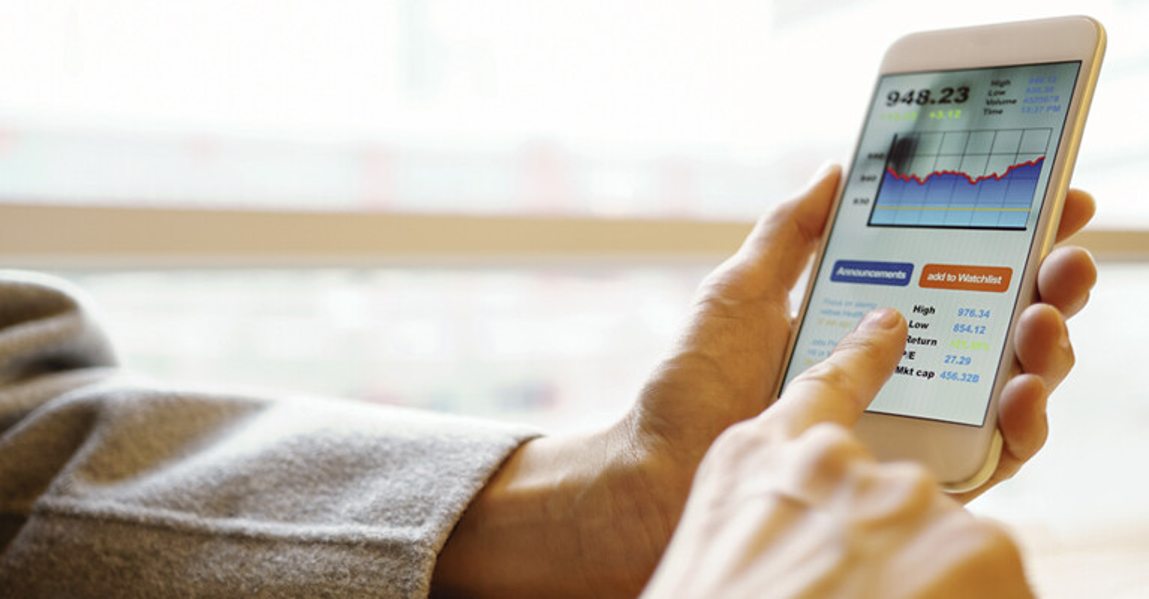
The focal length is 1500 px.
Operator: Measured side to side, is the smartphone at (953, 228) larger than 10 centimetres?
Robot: No
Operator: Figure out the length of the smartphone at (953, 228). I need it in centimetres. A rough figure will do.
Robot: 13 centimetres
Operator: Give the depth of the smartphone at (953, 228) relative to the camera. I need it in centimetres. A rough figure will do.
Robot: 45 centimetres
